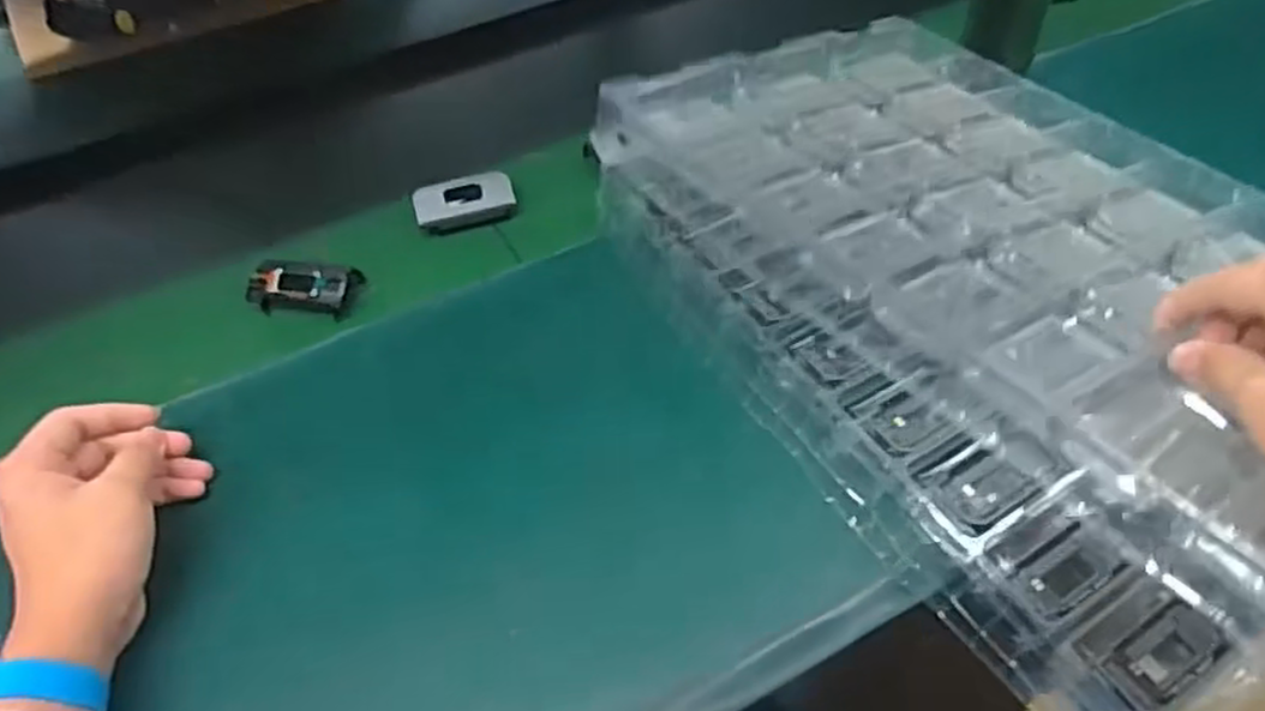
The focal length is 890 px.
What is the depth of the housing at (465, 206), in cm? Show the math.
Opposite edges: (414, 214), (515, 192)
Actual span ~ 8.0 cm
Span in the image = sqrt((515 - 414)**2 + (214 - 192)**2) = 103 px
Depth = focal length * actual span / span in the image = 890 * 8.0 / 103 = 69.1 cm
